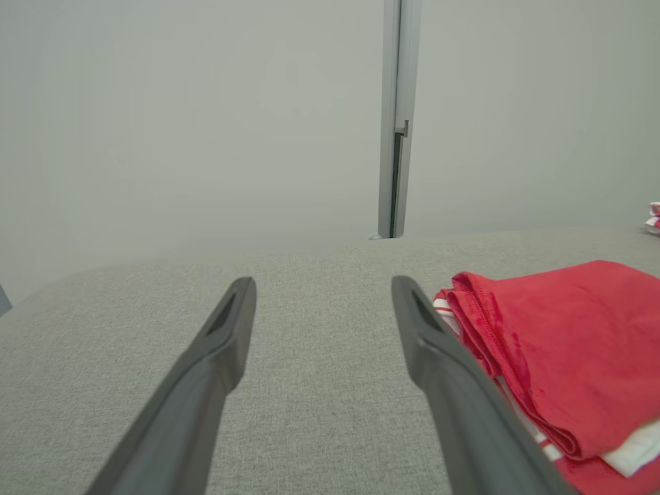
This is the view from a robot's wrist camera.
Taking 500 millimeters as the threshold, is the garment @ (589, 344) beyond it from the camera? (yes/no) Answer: no
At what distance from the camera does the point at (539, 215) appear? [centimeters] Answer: about 81.9 centimeters
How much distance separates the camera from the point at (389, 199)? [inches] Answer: about 31.7 inches
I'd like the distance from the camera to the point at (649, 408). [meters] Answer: about 0.184 meters
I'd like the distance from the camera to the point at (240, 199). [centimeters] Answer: about 78.1 centimeters
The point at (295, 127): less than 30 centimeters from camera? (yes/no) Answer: no
